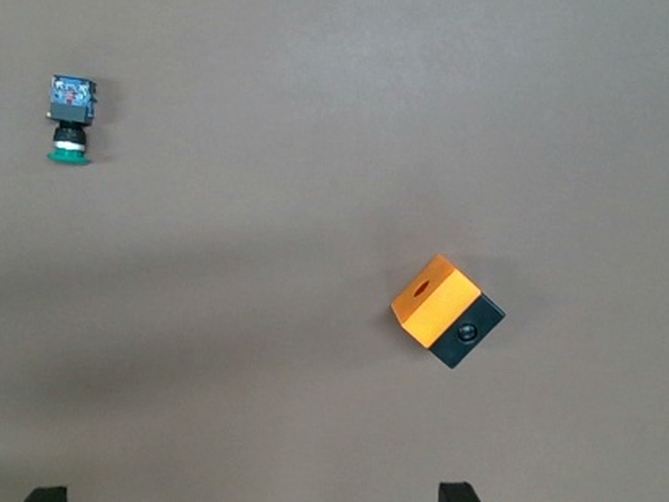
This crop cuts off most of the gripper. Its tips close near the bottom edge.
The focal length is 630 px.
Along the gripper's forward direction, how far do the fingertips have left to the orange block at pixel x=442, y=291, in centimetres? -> 39.9 centimetres
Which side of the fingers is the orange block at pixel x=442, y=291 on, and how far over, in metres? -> 0.146 metres right
